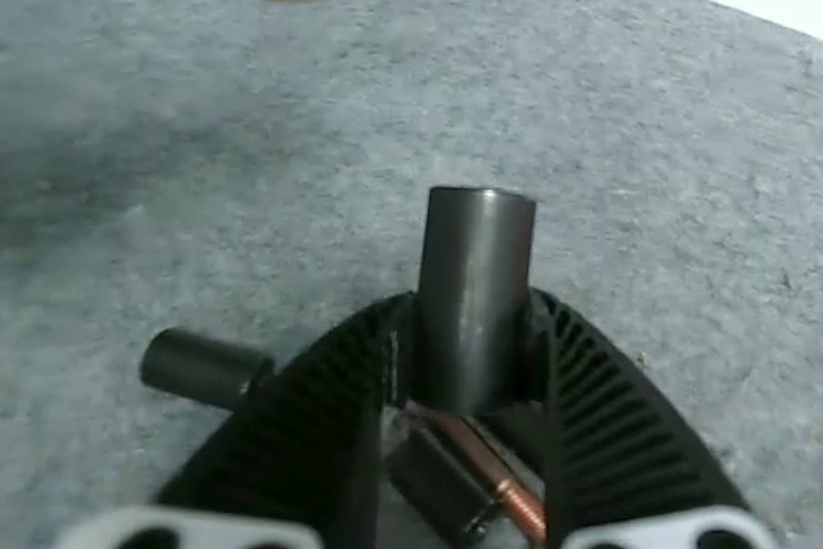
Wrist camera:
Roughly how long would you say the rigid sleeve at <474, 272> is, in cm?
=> 3.8 cm
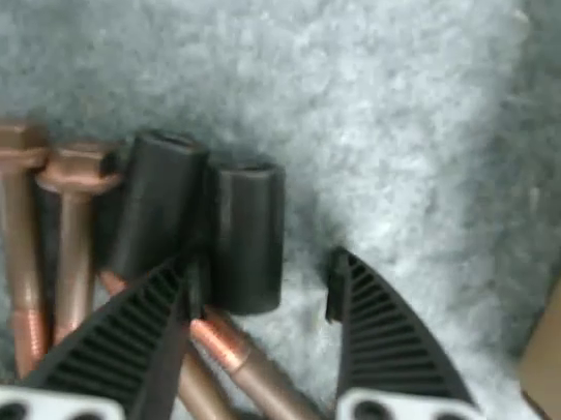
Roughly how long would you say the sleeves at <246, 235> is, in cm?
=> 3.8 cm
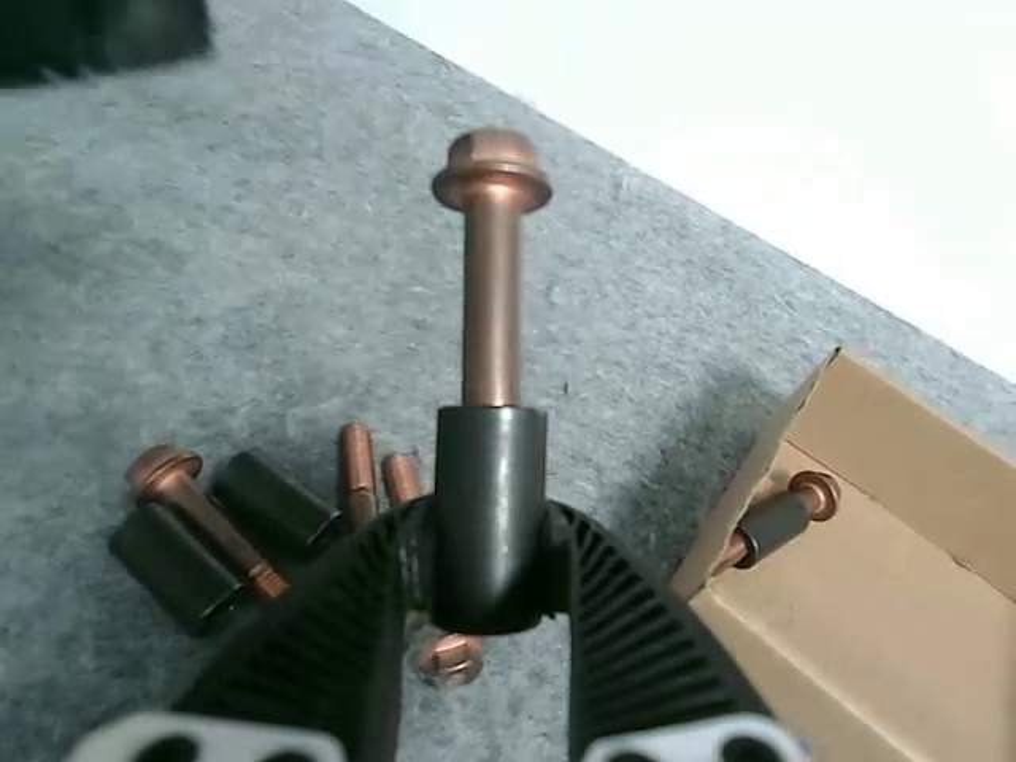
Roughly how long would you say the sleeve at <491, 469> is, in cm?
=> 3.5 cm
